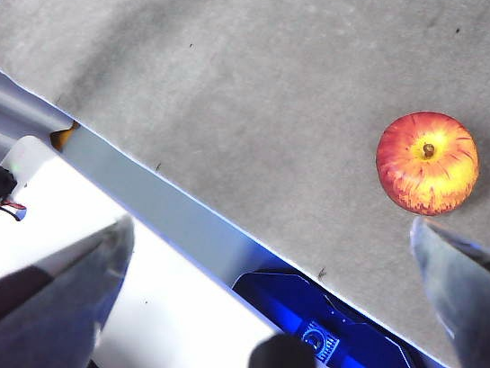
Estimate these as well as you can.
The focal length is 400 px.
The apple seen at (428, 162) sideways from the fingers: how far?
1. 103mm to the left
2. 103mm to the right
2
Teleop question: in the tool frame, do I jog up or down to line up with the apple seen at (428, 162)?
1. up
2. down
2
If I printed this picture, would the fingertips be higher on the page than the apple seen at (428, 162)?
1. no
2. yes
1
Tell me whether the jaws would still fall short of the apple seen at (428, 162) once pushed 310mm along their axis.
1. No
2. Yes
1
